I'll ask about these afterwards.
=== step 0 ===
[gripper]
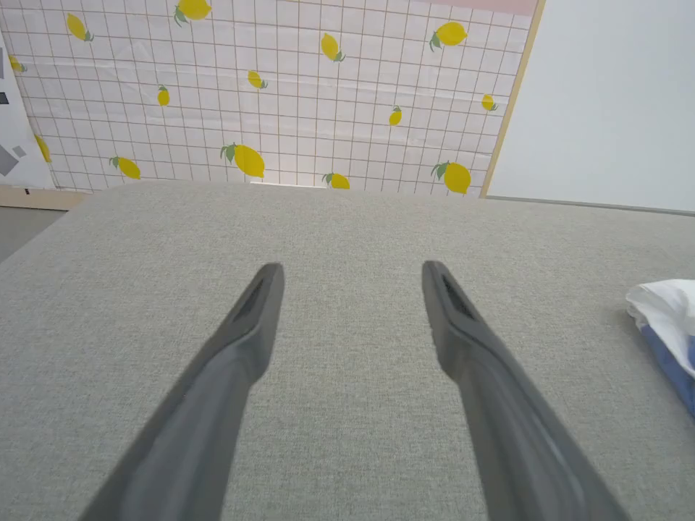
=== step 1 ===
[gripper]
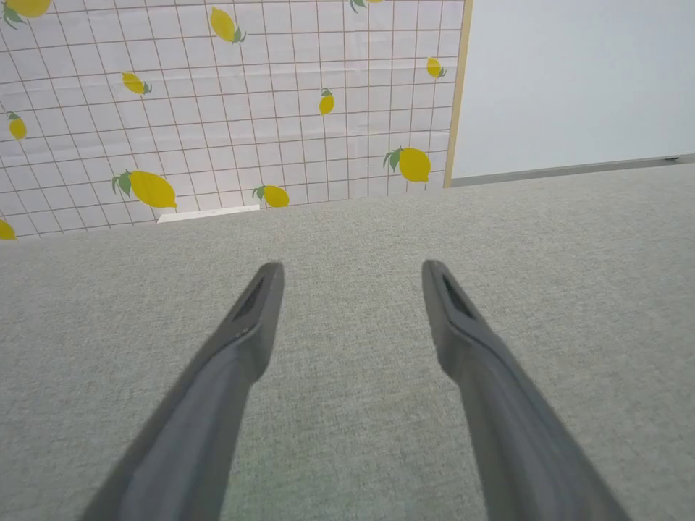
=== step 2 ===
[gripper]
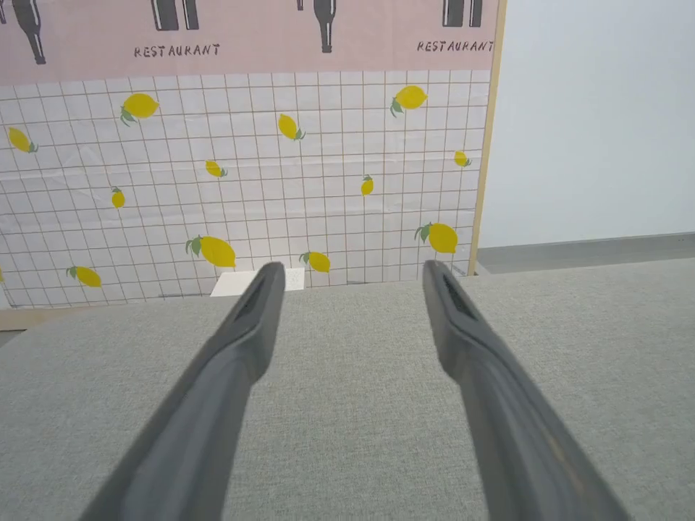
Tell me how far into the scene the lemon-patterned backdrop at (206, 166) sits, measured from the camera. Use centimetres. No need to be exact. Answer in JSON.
{"value_cm": 81}
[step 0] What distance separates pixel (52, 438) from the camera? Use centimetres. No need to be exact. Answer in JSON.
{"value_cm": 20}
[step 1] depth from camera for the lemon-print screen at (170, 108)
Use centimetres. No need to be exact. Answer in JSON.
{"value_cm": 67}
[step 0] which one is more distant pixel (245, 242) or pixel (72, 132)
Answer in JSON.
{"value": "pixel (72, 132)"}
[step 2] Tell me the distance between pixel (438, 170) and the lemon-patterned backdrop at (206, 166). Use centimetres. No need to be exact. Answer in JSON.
{"value_cm": 56}
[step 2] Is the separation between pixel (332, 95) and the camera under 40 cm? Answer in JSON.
{"value": false}
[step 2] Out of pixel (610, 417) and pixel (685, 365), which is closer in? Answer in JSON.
{"value": "pixel (610, 417)"}
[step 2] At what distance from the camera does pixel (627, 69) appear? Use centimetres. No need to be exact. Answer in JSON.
{"value_cm": 96}
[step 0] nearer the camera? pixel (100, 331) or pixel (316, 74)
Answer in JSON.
{"value": "pixel (100, 331)"}
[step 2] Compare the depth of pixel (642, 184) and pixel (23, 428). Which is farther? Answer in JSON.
{"value": "pixel (642, 184)"}
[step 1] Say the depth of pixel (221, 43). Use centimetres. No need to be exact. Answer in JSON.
{"value_cm": 63}
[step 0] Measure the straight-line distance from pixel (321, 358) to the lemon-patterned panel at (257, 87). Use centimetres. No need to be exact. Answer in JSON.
{"value_cm": 82}
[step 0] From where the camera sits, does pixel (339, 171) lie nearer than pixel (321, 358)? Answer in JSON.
{"value": false}
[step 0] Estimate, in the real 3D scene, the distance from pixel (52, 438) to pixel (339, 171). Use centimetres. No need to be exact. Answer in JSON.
{"value_cm": 89}
